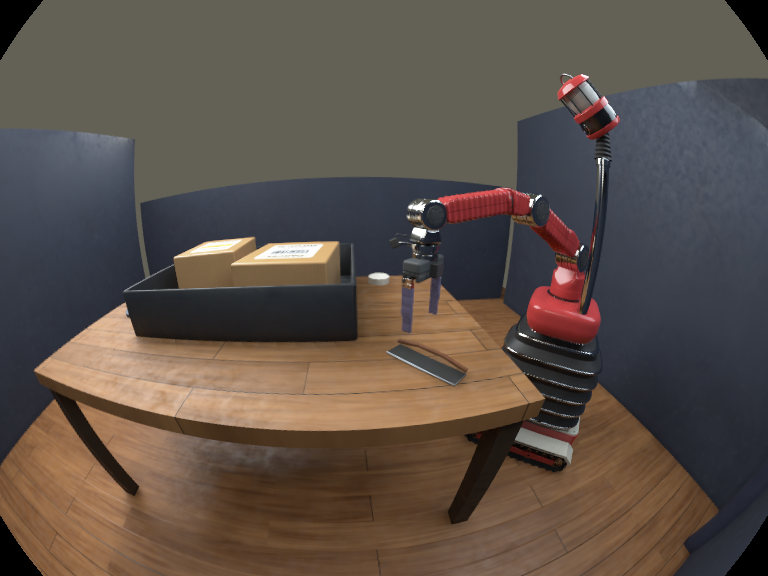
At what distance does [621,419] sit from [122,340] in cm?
270.8

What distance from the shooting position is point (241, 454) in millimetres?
1083

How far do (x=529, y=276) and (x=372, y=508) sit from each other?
100.10 inches

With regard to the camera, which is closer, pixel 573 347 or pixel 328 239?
pixel 573 347

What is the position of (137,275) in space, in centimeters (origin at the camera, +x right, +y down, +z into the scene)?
(-296.2, -15.0, 226.9)

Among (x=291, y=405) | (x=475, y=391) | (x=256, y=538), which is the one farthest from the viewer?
(x=256, y=538)

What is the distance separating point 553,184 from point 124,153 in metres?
4.56

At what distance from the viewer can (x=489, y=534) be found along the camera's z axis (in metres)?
0.72

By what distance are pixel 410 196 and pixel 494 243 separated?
116.3 centimetres

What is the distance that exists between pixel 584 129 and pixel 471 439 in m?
1.52

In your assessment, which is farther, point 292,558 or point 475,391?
point 292,558

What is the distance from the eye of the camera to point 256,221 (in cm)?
259.0

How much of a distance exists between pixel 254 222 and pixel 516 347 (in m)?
2.67

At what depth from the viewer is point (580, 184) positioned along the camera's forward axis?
1.69 meters

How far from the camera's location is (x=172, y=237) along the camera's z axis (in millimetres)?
2478

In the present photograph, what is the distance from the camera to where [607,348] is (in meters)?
1.50

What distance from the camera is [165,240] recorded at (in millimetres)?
2472

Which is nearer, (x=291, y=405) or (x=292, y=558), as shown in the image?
(x=291, y=405)

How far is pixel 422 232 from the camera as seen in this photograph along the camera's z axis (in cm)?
61.2

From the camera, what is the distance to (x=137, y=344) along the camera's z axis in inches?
25.48

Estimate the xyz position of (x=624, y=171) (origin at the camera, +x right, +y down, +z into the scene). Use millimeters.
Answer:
(1679, -813, 1215)

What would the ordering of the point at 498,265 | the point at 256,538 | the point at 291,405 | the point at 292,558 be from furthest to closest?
the point at 498,265 > the point at 256,538 > the point at 292,558 > the point at 291,405

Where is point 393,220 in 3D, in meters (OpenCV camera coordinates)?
(0.100, -0.712, 2.777)
